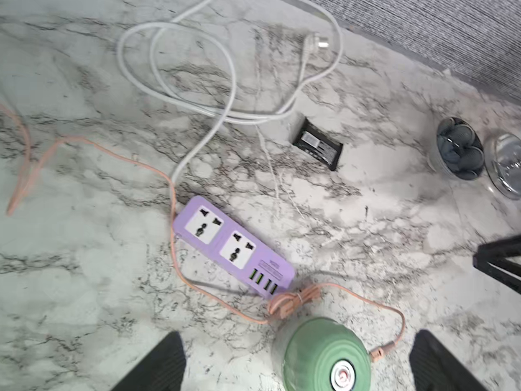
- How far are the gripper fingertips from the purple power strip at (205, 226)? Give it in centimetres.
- 25.8 centimetres.
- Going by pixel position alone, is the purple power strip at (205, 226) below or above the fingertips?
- Above.
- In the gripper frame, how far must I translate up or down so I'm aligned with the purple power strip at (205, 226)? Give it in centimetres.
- Down 10.3 centimetres.
